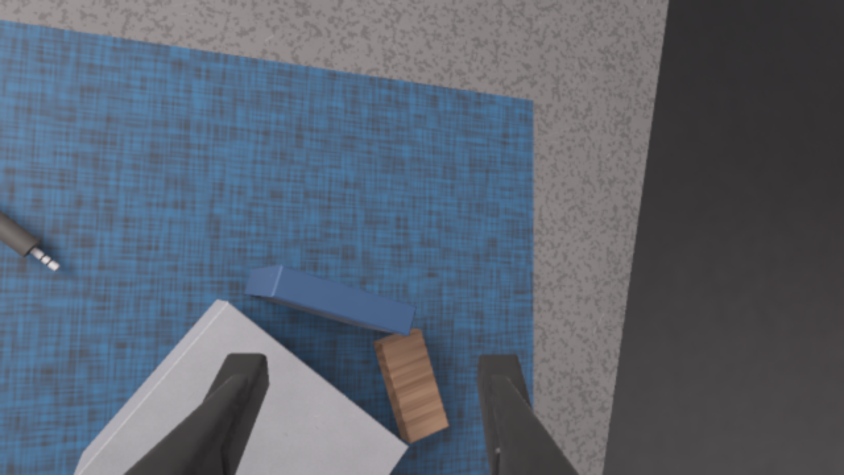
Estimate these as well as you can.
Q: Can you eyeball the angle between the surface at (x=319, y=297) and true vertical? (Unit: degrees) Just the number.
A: 90
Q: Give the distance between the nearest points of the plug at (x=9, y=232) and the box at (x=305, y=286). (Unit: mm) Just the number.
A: 84
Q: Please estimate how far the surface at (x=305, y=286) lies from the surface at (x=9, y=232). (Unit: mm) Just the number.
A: 139
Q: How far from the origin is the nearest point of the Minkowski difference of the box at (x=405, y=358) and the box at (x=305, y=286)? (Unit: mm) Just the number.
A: 14
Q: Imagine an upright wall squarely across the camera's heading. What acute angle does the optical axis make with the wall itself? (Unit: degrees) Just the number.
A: 23
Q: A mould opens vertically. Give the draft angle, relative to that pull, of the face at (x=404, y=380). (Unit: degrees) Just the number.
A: 90
